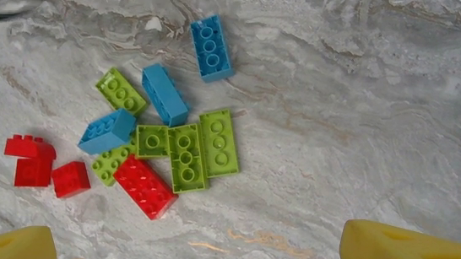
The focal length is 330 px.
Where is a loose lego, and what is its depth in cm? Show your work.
Pixel: (176, 148)
Edges: (180, 126), (191, 190)
Span in the image = √((191 − 180)² + (190 − 126)²) = 65 px
Physical span ≈ 6.4 cm
Depth = focal length × physical span / span in the image = 330 × 6.4 / 65 = 32.5 cm
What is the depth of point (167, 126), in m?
0.336
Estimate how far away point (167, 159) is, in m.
0.346
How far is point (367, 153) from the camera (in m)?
0.291
